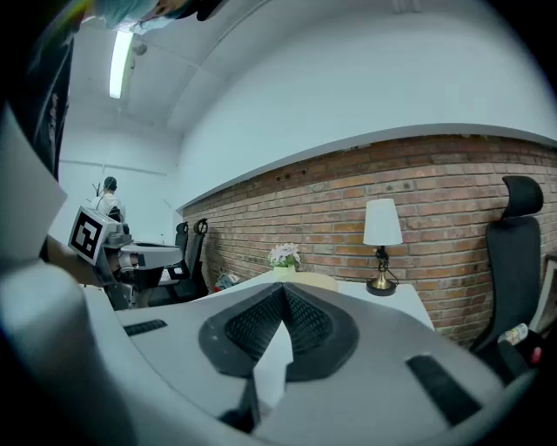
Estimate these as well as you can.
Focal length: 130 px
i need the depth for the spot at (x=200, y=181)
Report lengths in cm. About 137.7 cm.
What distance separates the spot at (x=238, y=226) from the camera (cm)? About 114.4 cm.
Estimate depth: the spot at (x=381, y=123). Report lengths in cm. About 40.2 cm.
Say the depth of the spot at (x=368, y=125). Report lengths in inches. About 17.2 in.
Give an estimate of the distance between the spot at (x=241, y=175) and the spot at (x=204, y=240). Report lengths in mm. About 1176 mm.
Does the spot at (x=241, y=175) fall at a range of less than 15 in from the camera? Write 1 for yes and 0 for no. 0
